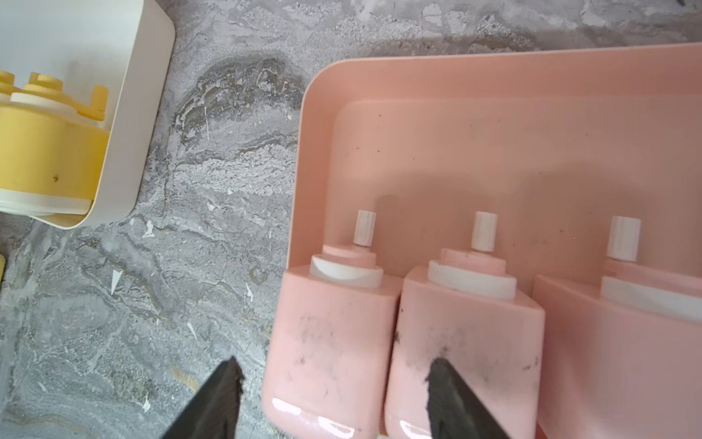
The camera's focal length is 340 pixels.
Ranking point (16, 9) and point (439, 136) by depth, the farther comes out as point (16, 9).
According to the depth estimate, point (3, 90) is 22.7 cm from the camera.
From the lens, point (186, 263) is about 26.0 cm away.
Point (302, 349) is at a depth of 14.9 cm.
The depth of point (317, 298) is 14.9 cm.
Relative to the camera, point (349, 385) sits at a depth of 14.4 cm.
